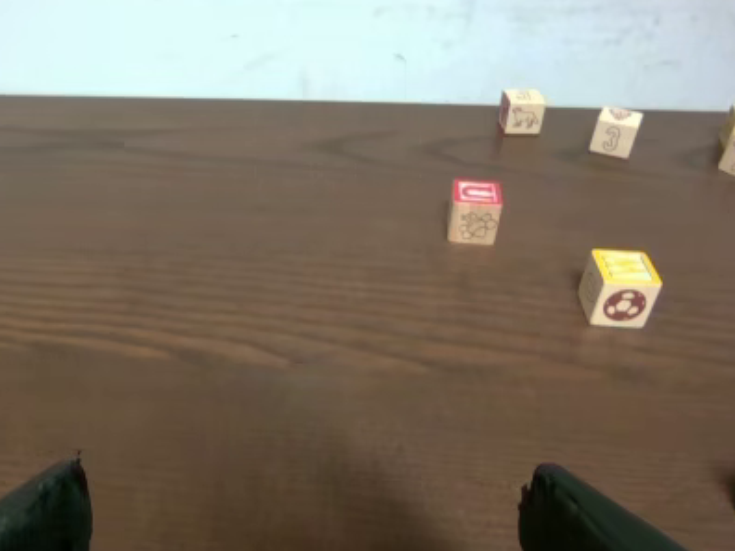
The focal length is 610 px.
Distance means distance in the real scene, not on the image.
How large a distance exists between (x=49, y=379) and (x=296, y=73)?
0.380 metres

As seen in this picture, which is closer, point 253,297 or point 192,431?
point 192,431

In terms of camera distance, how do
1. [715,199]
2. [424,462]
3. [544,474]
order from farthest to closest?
[715,199] > [424,462] > [544,474]

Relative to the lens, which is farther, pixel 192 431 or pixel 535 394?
pixel 535 394

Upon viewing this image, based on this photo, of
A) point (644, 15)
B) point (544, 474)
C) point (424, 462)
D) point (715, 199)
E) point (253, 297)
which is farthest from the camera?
point (644, 15)

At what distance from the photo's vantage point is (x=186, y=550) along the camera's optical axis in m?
0.222

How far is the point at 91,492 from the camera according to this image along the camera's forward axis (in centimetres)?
23.8

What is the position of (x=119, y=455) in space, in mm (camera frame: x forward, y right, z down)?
(252, -108, 79)

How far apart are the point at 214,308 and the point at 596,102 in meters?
0.432

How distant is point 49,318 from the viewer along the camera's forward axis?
31.8cm

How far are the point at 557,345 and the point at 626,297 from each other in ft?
0.141

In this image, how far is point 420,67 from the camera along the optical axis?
563 mm

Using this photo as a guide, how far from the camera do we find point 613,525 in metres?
0.075

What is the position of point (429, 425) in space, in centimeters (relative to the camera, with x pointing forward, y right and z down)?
(27.8, 2.7, 6.8)

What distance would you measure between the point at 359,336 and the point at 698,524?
0.167m

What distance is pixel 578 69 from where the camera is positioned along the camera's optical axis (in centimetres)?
56.7

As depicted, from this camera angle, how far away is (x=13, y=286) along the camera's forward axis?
1.109 feet

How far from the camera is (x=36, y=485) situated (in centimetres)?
7.8

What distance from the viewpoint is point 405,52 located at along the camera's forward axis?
0.554m

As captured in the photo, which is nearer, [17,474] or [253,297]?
[17,474]

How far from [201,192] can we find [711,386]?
1.100ft

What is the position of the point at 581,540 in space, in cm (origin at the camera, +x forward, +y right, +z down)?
(8.0, 2.7, 3.4)

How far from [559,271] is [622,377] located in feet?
0.285
